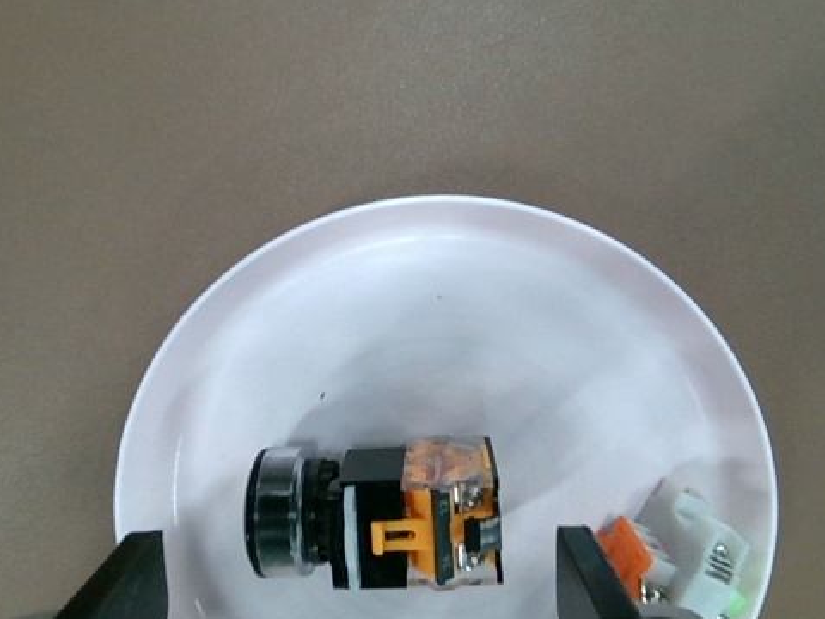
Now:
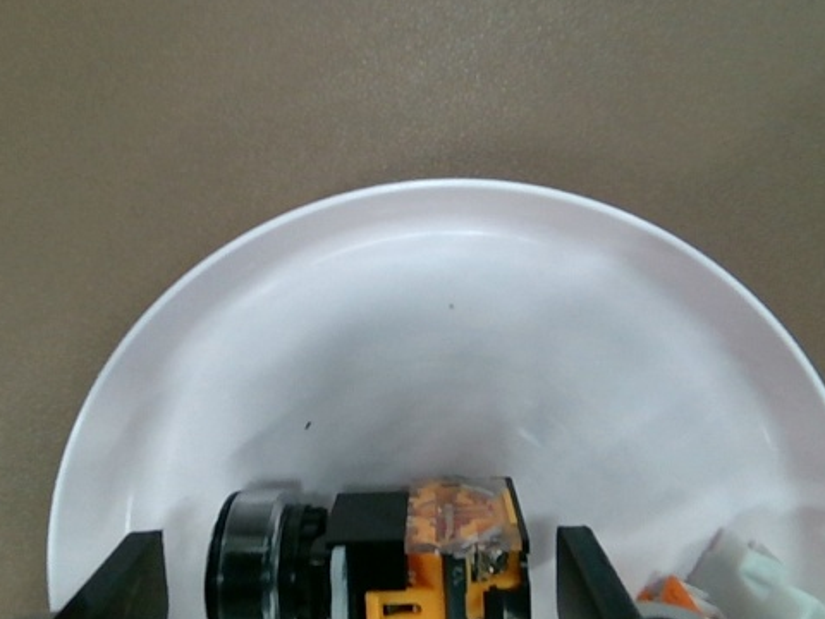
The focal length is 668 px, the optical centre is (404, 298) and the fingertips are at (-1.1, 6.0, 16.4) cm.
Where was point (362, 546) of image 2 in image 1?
[368, 485]
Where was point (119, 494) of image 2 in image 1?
[171, 451]
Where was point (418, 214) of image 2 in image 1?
[411, 222]
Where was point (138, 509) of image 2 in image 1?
[184, 464]
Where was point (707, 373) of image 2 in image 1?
[649, 353]
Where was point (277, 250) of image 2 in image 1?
[295, 254]
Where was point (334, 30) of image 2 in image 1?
[341, 72]
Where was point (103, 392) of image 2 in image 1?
[157, 372]
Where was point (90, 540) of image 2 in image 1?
[148, 490]
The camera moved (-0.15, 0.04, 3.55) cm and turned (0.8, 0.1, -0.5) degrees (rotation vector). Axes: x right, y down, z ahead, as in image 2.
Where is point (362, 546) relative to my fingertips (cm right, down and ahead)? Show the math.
In image 1: (368, 485)
Lens distortion: small
With the camera's turn undone = (368, 485) rotated by (-0.8, -0.1, 0.5) degrees = (365, 495)
Disparity in y = 495 - 546 = -51 px
Pixels from centre = 495 - 298 = 197 px
Depth = (focal length · move down - pixels from centre · move ahead) / disparity = (668 · 0.04 - 197 · 3.55) / (-51) = (26.72 - 699.35) / (-51) = -672.63 / (-51) = 13.2 cm
Right of the camera = (x - centre x) · depth / focal length = (362 - 404) · 13.2 / 668 = -0.8 cm
Down from the camera = (y - centre y) · depth / focal length = (546 - 298) · 13.2 / 668 = 4.9 cm
From the fingertips = (right, down, depth) - fingertips = (-0.8, 4.9, 13.2) - (-1.1, 6.0, 16.4) = (0.3, -1.1, -3.2) cm
Between the fingers? maybe
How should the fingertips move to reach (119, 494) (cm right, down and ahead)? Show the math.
In image 1: (171, 451)
Lens distortion: small
With the camera's turn undone = (171, 451) rotated by (-0.8, -0.1, 0.5) degrees = (168, 459)
Disparity in x = 168 - 119 = 49 px
Pixels from centre = 168 - 404 = -236 px
Depth = (focal length · move right - pixels from centre · move ahead) / disparity = (668 · (-0.15) - (-236) · 3.55) / 49 = (-100.2 - (-837.8)) / 49 = 737.6 / 49 = 15.1 cm
Right of the camera = (x - centre x) · depth / focal length = (119 - 404) · 15.1 / 668 = -6.4 cm
Down from the camera = (y - centre y) · depth / focal length = (494 - 298) · 15.1 / 668 = 4.4 cm
From the fingertips = (right, down, depth) - fingertips = (-6.4, 4.4, 15.1) - (-1.1, 6.0, 16.4) = (-5.3, -1.6, -1.3) cm
Between the fingers? no
